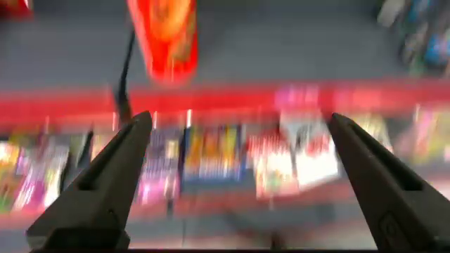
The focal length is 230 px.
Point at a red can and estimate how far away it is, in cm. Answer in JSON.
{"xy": [164, 17], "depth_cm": 20.7}
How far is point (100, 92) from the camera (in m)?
0.268
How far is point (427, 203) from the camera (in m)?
0.074
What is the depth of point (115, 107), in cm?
26.6
